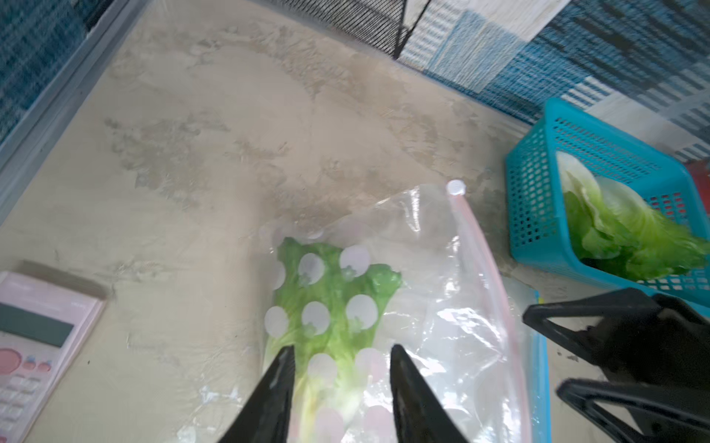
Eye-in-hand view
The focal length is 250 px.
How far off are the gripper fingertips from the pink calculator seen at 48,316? 290mm
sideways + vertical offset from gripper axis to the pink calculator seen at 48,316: left: 260mm, down: 86mm
